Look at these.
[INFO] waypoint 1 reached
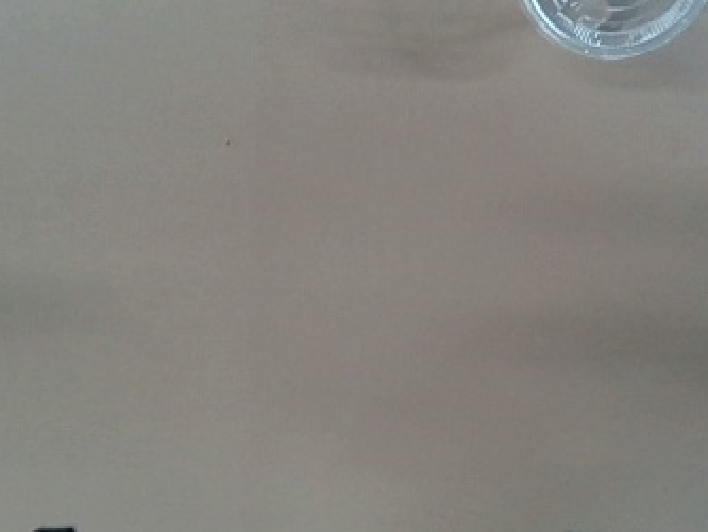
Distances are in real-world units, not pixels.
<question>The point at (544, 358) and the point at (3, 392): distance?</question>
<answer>15.7 inches.</answer>
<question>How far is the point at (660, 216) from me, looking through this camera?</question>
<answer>22.0 inches.</answer>
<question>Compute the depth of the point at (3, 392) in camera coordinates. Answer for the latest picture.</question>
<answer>24.2 inches.</answer>
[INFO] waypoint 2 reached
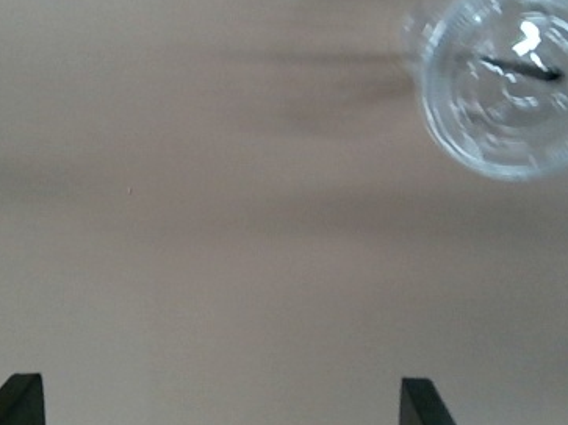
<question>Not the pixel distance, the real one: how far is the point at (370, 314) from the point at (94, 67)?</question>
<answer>10.9 inches.</answer>
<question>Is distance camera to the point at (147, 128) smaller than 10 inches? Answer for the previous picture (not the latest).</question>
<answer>No.</answer>
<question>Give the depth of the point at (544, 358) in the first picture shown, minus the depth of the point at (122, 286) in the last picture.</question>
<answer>5.2 inches.</answer>
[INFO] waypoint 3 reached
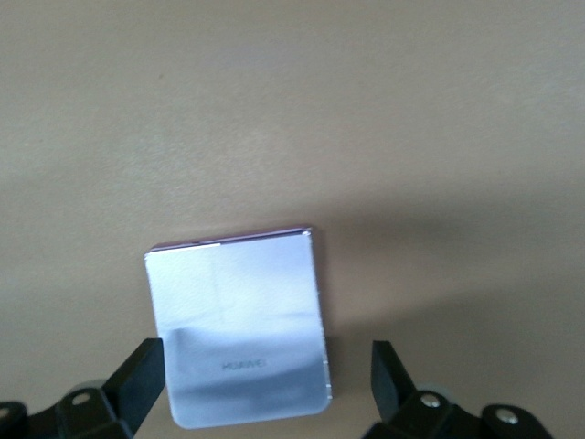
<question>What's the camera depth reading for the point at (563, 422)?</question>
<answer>6.6 inches.</answer>
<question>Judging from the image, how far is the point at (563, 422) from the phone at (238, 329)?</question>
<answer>6.3 inches.</answer>
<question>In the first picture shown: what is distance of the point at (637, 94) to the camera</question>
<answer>21.1 inches.</answer>
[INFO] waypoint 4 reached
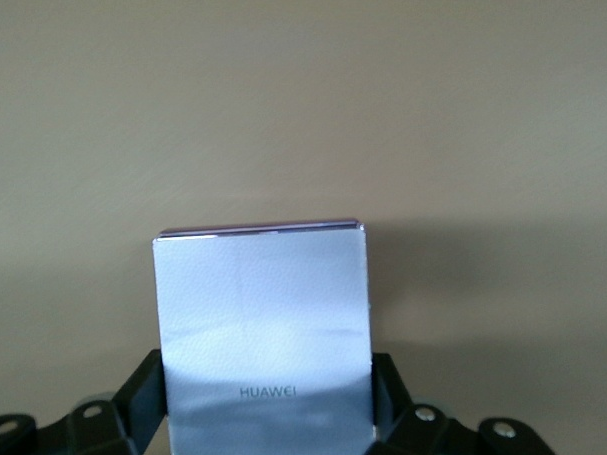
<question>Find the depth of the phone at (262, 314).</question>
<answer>5.3 inches.</answer>
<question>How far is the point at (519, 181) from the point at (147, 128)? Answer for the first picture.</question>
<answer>9.9 inches.</answer>
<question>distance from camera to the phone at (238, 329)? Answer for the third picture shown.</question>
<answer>6.3 inches.</answer>
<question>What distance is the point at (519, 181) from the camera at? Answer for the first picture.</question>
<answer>21.9 inches.</answer>
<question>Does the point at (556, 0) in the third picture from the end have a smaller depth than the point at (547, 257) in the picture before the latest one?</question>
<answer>No.</answer>
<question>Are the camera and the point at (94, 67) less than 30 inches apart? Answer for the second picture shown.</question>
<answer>Yes.</answer>
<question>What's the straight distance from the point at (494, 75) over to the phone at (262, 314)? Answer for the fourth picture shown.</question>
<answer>5.5 inches.</answer>
